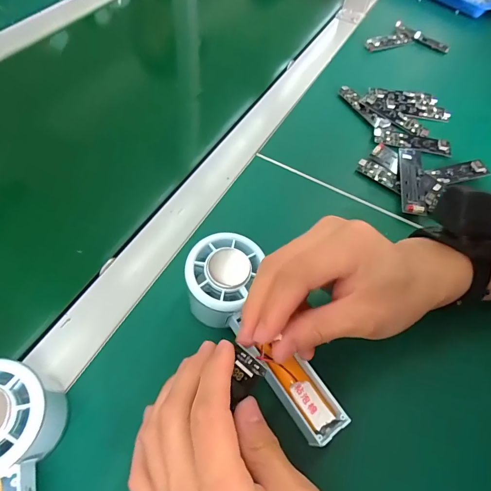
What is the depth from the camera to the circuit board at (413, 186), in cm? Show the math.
Edges: (409, 148), (413, 215)
Real size parallel to the image plane ≈ 7.2 cm
Size in the image = sqrt((413 - 409)^2 + (215 - 148)^2) = 67 px
Focal length ≈ 360 px
Depth = focal length * real size / size in the image = 360 * 7.2 / 67 = 38.7 cm
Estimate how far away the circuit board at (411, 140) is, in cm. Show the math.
Edges: (373, 134), (450, 150)
Real size parallel to the image plane ≈ 9.4 cm
Size in the image = sqrt((450 - 373)^2 + (150 - 134)^2) = 79 px
Depth = focal length * real size / size in the image = 360 * 9.4 / 79 = 42.8 cm
